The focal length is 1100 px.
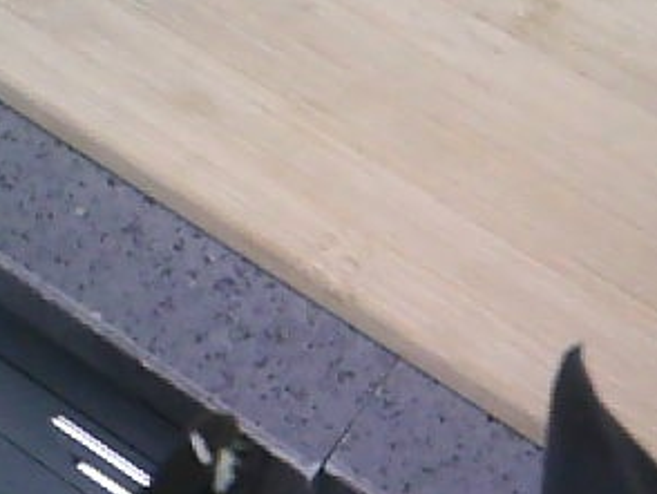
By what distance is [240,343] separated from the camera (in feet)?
1.027

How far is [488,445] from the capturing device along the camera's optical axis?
11.95 inches

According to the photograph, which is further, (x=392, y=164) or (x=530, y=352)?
(x=392, y=164)

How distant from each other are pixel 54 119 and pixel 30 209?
28 mm

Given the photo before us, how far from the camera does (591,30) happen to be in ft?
1.161

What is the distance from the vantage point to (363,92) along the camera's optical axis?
33.7cm

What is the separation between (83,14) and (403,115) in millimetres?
105

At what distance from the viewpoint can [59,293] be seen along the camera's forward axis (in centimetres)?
31.6

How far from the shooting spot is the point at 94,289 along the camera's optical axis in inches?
12.50

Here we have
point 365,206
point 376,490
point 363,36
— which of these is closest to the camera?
point 376,490

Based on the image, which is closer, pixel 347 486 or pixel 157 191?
pixel 347 486

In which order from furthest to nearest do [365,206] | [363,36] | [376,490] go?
[363,36] → [365,206] → [376,490]

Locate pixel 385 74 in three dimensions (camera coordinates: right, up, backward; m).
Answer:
(0.018, 0.054, -0.340)

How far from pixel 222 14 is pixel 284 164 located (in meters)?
0.059

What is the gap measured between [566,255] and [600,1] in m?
0.099

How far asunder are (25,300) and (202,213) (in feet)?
0.197

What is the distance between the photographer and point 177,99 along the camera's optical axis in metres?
0.332

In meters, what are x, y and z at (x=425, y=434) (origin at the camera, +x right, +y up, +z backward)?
(0.027, -0.051, -0.304)

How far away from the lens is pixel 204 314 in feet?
1.037

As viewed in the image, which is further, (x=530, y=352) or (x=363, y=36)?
(x=363, y=36)

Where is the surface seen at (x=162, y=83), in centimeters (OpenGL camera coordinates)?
(-5.0, 5.0, -33.4)

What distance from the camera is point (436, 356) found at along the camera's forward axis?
0.984 feet

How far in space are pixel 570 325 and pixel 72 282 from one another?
0.141 metres
